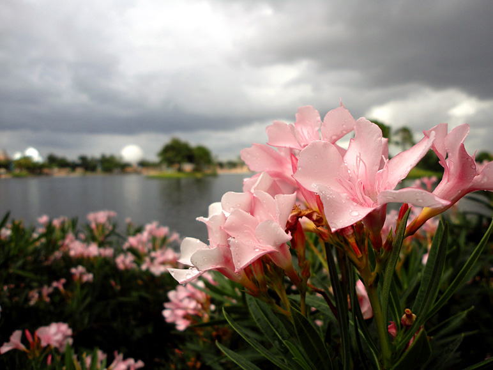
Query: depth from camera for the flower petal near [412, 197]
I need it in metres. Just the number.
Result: 0.100
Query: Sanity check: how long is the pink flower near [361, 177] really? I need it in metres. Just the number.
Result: 0.053
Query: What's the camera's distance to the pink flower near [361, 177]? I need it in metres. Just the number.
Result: 0.118
